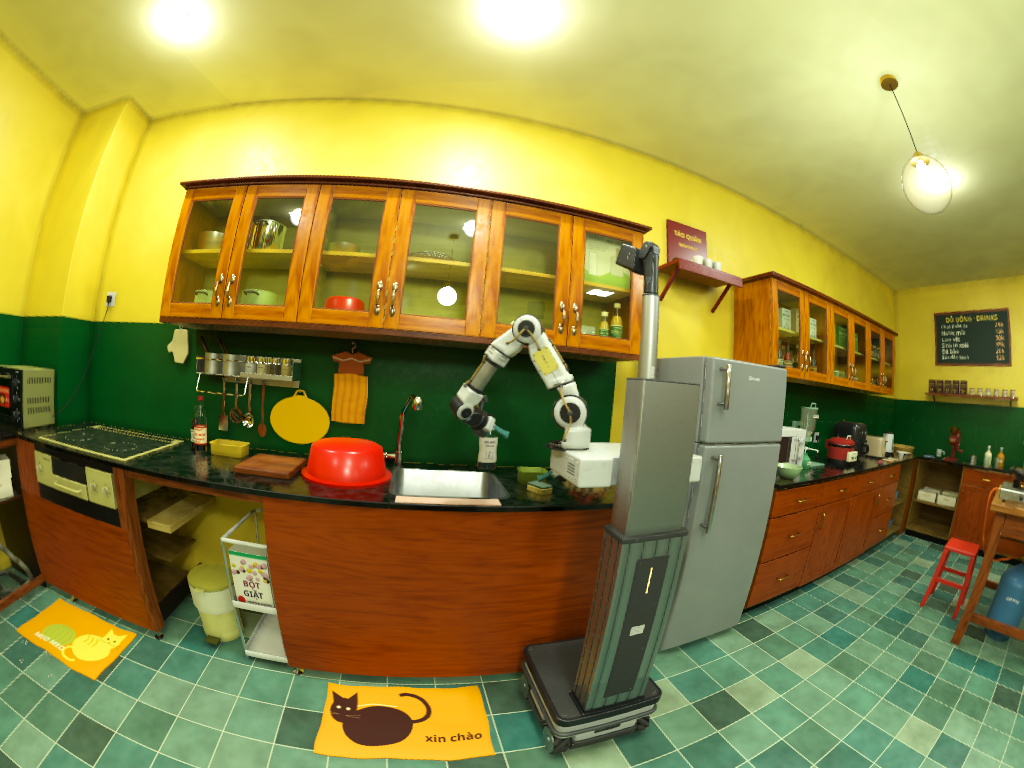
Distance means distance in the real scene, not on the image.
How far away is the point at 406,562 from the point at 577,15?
7.246 ft

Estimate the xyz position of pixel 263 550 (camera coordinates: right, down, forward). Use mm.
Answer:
(-957, 641, 1179)

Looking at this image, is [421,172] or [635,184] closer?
[421,172]

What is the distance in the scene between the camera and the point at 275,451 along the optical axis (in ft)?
5.266

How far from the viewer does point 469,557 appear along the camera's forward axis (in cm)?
125.8

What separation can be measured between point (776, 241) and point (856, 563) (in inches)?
107.88

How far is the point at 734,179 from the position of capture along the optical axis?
2.090 metres

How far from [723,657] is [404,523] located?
167.2 cm

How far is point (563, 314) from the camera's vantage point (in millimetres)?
1547

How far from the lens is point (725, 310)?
87.57 inches

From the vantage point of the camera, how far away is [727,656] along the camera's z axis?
1376mm

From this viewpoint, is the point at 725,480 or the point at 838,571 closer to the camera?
the point at 725,480

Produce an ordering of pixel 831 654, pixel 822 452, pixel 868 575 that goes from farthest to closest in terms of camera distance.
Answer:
1. pixel 822 452
2. pixel 868 575
3. pixel 831 654

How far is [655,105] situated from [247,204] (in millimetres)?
2020

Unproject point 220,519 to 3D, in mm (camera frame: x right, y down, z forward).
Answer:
(-1529, 711, 1538)

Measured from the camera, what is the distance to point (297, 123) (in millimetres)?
1560

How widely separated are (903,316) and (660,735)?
5.087 m

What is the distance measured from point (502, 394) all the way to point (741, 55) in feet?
6.582

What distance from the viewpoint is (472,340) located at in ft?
4.932

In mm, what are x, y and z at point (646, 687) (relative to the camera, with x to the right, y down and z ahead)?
(472, 1065, 1005)

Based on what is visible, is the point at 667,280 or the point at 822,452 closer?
the point at 667,280

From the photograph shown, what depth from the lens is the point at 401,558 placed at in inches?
47.25

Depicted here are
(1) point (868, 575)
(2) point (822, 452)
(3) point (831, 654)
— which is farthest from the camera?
(2) point (822, 452)
